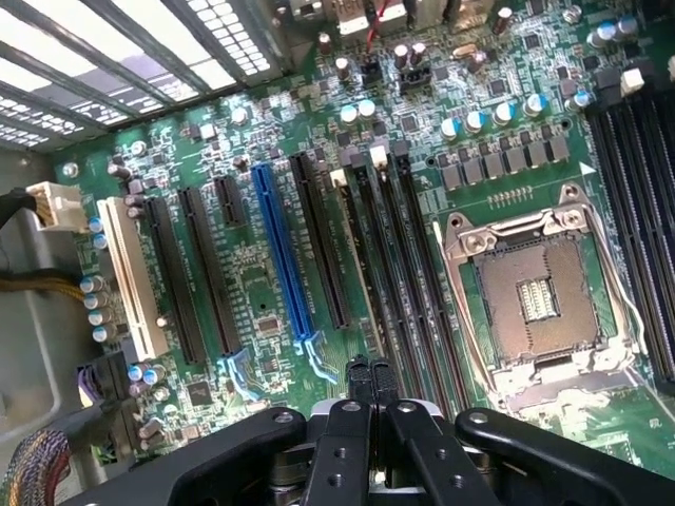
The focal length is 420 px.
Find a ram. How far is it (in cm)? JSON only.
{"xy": [361, 258], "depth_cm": 21.0}
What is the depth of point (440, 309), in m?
0.205
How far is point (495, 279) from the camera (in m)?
0.203
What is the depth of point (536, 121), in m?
0.200
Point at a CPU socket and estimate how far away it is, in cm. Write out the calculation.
Location: (539, 300)
Edge pixels: (519, 216), (563, 388)
Span in pixels = sqrt((563 - 519)**2 + (388 - 216)**2) = 178 px
Actual span ~ 8.5 cm
Distance from the camera = focal length * actual span / span in pixels = 420 * 8.5 / 178 = 20.1 cm
